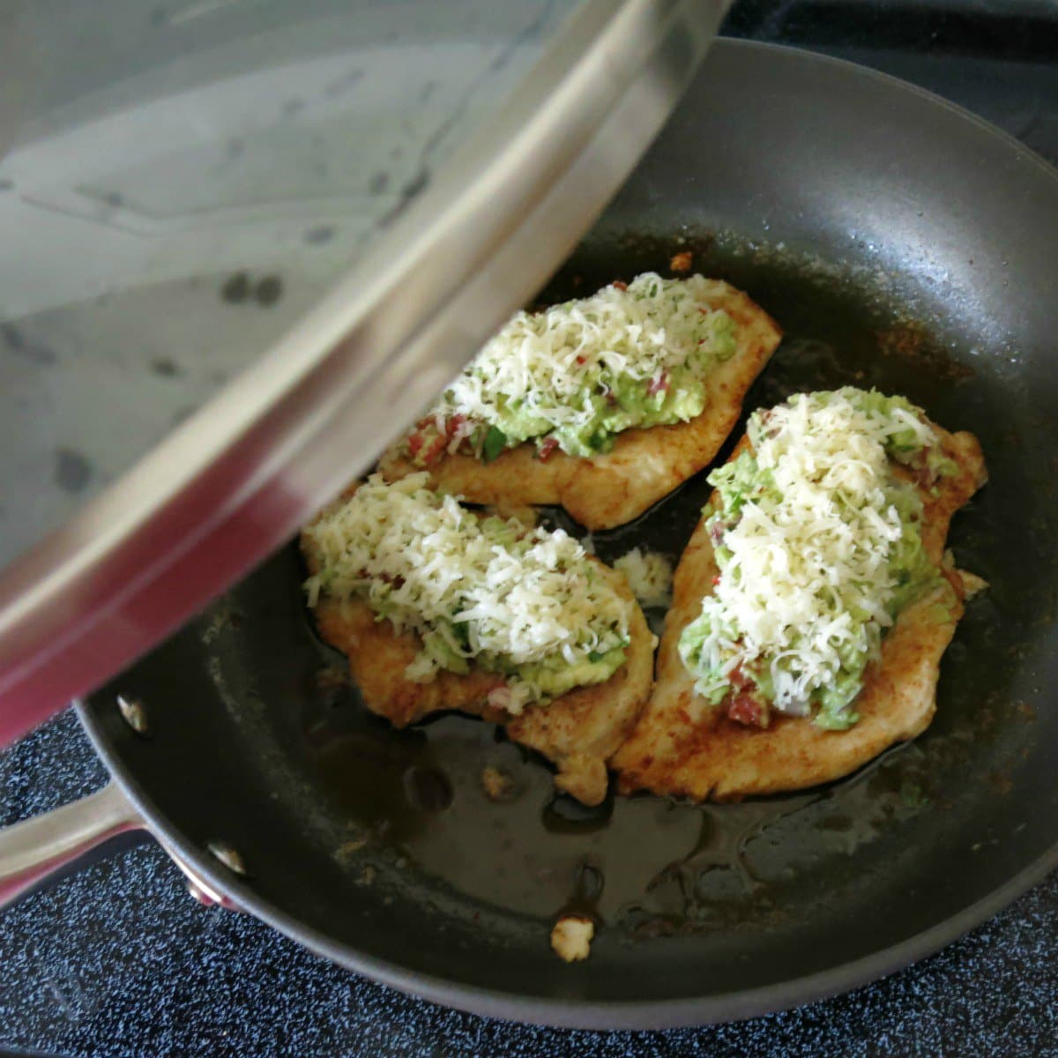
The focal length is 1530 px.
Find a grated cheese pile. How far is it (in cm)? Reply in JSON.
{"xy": [810, 552], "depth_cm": 42.0}
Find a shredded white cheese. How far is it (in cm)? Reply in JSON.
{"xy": [467, 584], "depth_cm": 42.6}
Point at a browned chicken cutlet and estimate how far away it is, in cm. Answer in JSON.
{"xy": [629, 451], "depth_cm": 46.9}
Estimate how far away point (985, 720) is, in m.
0.417
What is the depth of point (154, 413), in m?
0.255
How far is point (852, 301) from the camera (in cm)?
49.6
